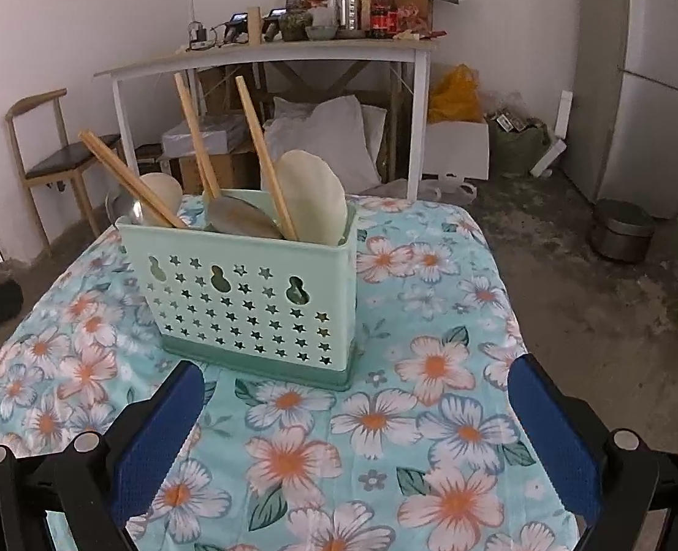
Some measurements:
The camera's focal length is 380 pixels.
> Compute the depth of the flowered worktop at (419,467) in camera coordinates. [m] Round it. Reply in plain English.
The distance between the lens and the flowered worktop at (419,467) is 0.24 m.
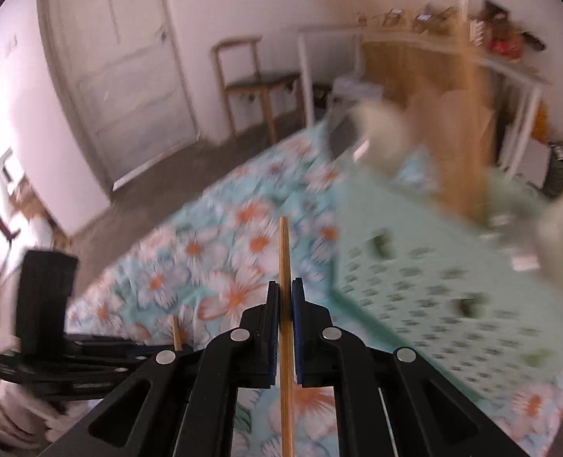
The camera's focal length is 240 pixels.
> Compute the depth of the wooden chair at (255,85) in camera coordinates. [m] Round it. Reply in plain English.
The distance between the lens and the wooden chair at (255,85) is 1.18 m.
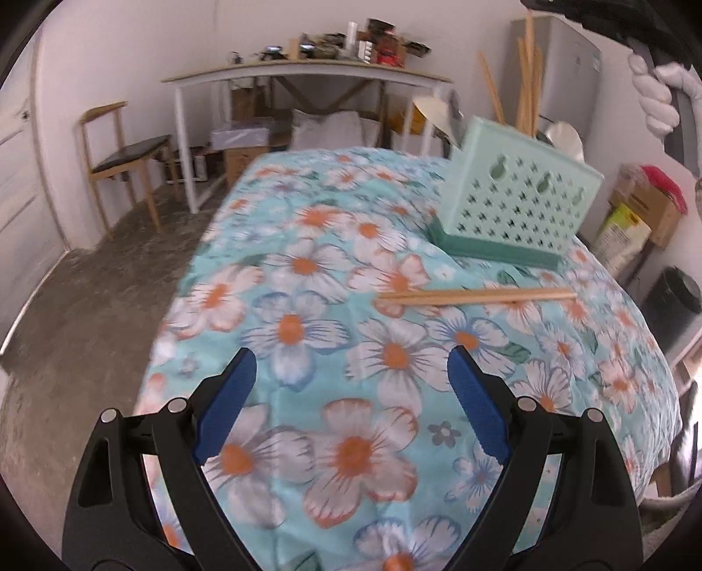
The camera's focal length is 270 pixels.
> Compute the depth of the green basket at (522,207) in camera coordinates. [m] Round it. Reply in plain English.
The distance between the lens and the green basket at (522,207) is 0.23 m.
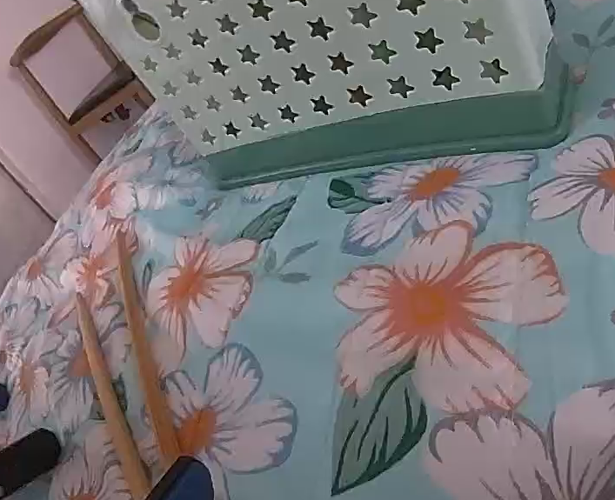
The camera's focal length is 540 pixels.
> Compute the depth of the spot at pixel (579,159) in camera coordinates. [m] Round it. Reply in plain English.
The distance between the lens and the spot at pixel (579,159) is 0.16 m.
